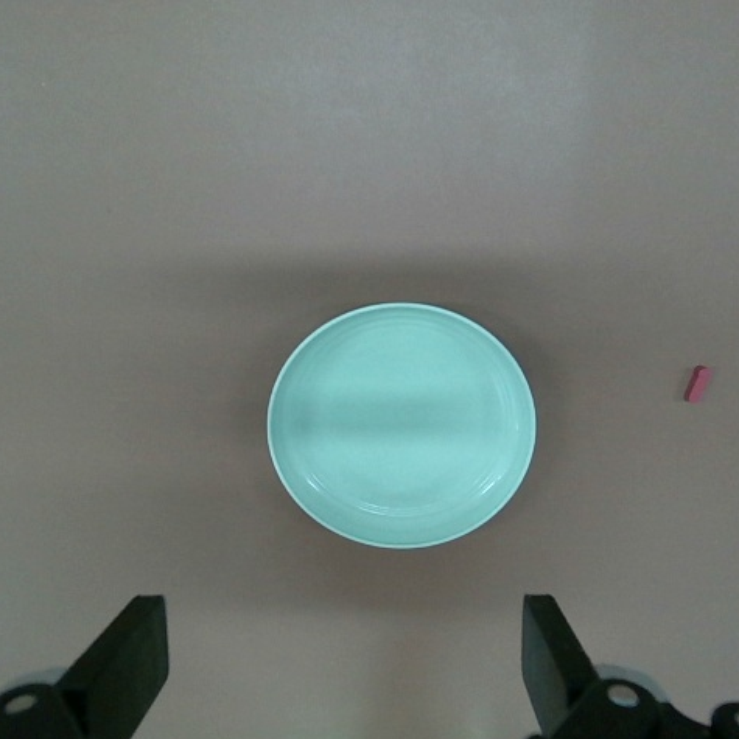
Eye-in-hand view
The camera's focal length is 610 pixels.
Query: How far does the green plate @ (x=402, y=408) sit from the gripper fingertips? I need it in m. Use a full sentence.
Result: The distance separating the green plate @ (x=402, y=408) from the fingertips is 0.298 m.
